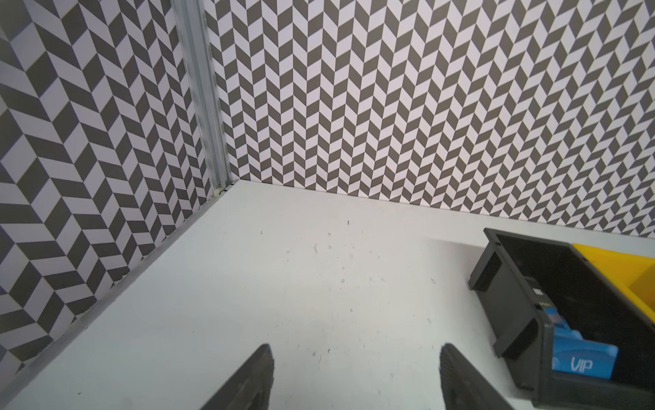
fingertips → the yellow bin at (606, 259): 0.406 meters
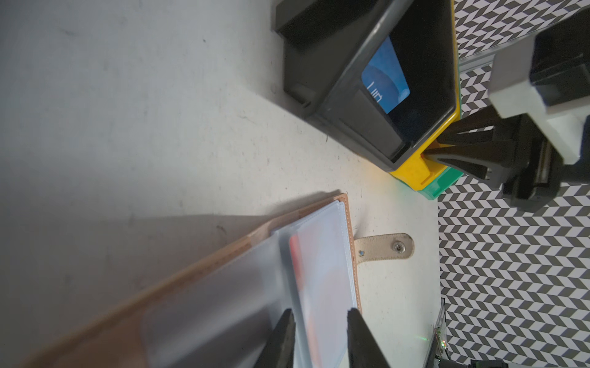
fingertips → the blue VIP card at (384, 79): 0.138 meters
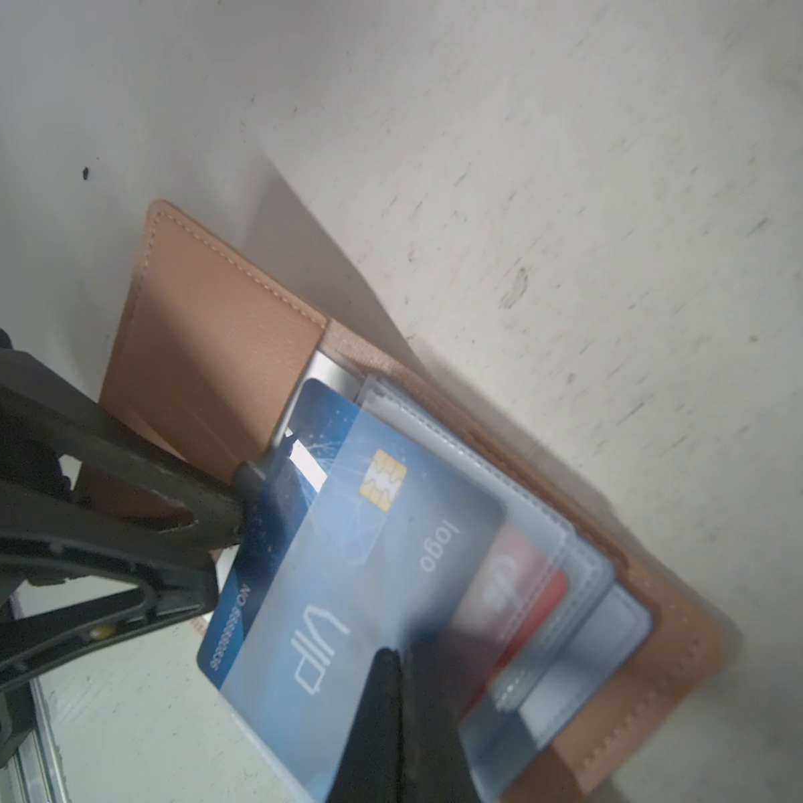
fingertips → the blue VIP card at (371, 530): 0.027 meters
